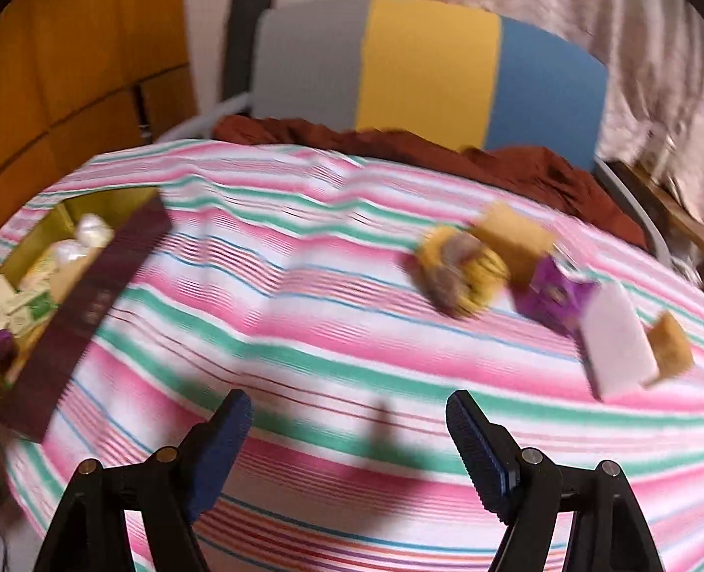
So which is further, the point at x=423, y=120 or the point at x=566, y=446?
point at x=423, y=120
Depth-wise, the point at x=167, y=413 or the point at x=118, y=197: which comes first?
point at x=167, y=413
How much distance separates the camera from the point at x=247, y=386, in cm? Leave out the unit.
16.9
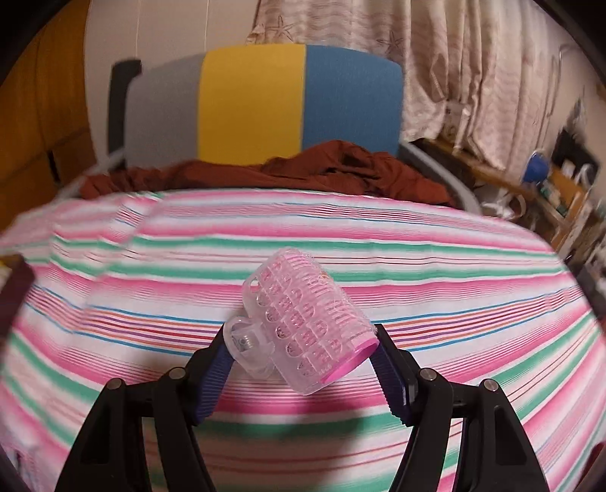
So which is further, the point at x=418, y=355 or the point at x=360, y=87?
point at x=360, y=87
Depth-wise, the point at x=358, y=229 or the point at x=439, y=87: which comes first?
point at x=358, y=229
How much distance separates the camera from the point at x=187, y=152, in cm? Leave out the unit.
70.2
